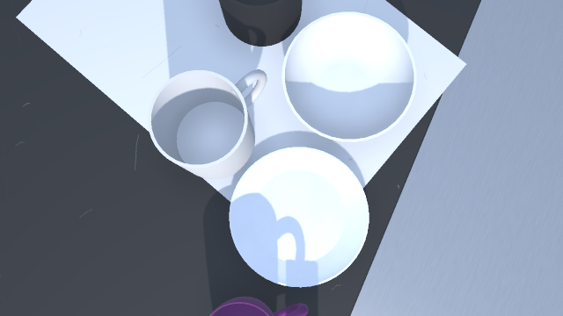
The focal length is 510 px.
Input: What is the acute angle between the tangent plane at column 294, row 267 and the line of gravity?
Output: 69 degrees
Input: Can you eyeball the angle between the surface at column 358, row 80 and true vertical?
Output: 90 degrees
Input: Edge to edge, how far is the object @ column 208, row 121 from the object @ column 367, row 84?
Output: 17 mm
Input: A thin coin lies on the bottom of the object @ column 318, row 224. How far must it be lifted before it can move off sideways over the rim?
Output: 10 mm
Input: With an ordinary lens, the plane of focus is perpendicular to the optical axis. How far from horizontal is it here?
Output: 7 degrees
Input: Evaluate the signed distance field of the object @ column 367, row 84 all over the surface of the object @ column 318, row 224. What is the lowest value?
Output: 19 mm
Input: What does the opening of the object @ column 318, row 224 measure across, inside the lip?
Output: 147 mm
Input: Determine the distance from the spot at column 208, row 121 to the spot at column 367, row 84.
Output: 184 mm
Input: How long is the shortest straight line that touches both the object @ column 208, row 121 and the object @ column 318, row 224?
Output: 7 mm
